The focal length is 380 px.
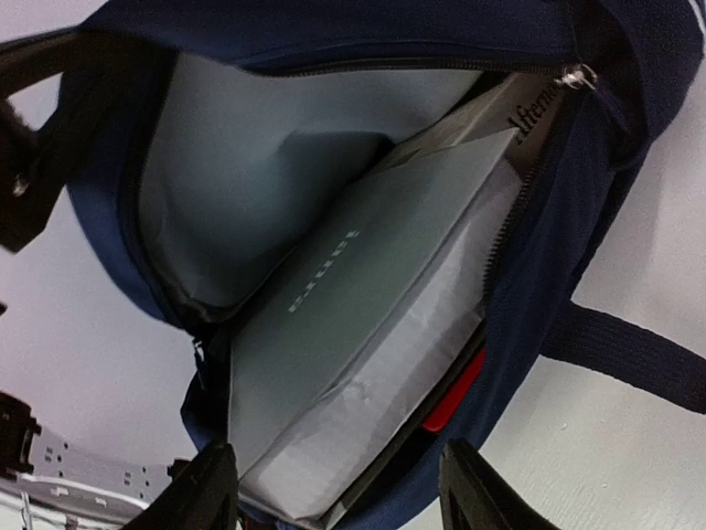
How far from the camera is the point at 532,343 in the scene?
0.131 metres

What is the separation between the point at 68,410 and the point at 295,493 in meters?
0.630

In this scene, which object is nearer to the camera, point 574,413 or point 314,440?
point 314,440

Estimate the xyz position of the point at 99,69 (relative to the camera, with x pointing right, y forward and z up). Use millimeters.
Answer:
(-85, 100, 68)

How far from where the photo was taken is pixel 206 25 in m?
0.092

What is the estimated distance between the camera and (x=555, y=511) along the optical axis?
197mm

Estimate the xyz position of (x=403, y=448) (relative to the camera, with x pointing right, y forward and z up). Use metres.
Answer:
(0.021, 0.127, -0.067)

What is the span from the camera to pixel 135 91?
0.119m

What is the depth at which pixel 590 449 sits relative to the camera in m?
0.197

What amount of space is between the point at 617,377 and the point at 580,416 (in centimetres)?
3.8

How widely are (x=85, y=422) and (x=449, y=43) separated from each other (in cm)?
74.4

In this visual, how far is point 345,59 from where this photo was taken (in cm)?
10.5

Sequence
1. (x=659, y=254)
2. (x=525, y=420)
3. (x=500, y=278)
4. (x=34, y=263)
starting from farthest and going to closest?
(x=34, y=263)
(x=525, y=420)
(x=659, y=254)
(x=500, y=278)

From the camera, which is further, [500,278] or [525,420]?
[525,420]

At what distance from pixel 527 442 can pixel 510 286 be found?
18.5 centimetres

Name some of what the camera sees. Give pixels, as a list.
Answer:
- grey book (364, 320)

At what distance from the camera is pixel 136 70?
0.113 m

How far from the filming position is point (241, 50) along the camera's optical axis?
0.325 ft
